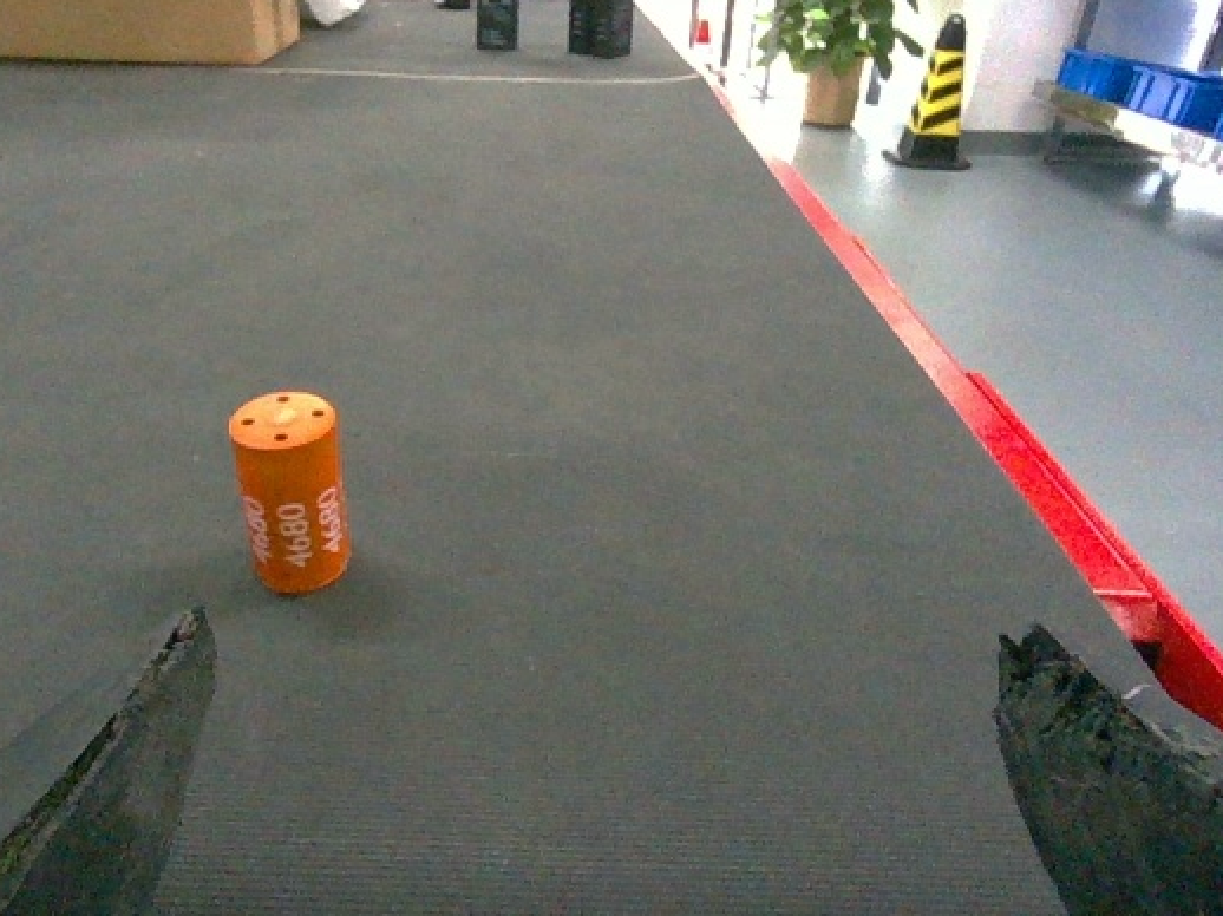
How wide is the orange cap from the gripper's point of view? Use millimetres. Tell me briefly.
The orange cap measures 42 millimeters across.
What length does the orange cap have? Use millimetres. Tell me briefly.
Tip to tip, the orange cap measures about 89 millimeters.
